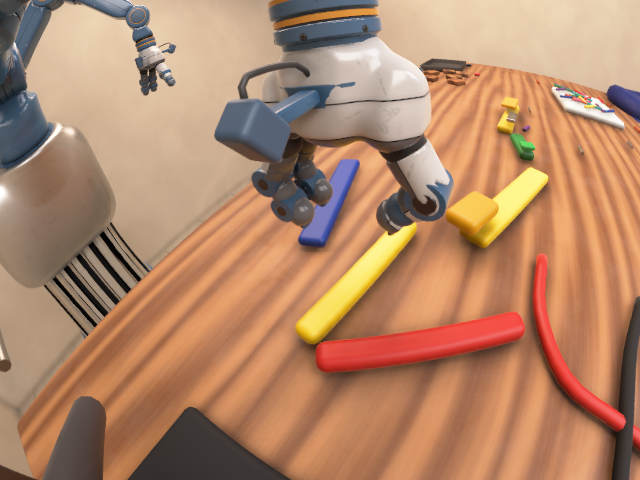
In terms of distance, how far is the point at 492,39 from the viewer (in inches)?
61.34

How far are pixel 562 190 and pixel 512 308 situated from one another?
26.4 cm

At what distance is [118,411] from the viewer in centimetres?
20.1

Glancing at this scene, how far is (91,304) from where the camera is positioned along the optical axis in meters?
0.569

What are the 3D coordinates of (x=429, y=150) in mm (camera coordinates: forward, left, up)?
(148, -61, 50)

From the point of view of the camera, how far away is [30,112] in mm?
312

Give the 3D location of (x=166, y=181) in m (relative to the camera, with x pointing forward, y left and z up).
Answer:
(1.559, 0.923, 0.352)

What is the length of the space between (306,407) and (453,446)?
0.377 ft

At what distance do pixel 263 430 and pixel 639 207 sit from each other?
2.025 ft

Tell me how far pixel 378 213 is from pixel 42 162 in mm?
622

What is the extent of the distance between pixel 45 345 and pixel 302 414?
175.8cm

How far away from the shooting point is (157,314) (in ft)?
0.957

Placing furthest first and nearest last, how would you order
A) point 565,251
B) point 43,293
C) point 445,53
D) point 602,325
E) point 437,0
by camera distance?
point 445,53 → point 437,0 → point 43,293 → point 565,251 → point 602,325

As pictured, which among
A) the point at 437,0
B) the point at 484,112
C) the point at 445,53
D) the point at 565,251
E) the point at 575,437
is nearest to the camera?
the point at 575,437

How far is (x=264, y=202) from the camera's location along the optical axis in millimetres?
426

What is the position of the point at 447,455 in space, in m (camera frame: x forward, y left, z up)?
(0.150, -0.089, -0.150)

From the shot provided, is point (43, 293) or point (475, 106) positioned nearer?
point (475, 106)

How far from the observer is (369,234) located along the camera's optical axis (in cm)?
33.5

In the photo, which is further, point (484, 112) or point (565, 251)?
point (484, 112)

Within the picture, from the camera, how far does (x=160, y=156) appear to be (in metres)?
1.476

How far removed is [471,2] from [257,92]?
5.930 ft

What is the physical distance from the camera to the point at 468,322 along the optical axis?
0.683 feet

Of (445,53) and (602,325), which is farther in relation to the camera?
(445,53)
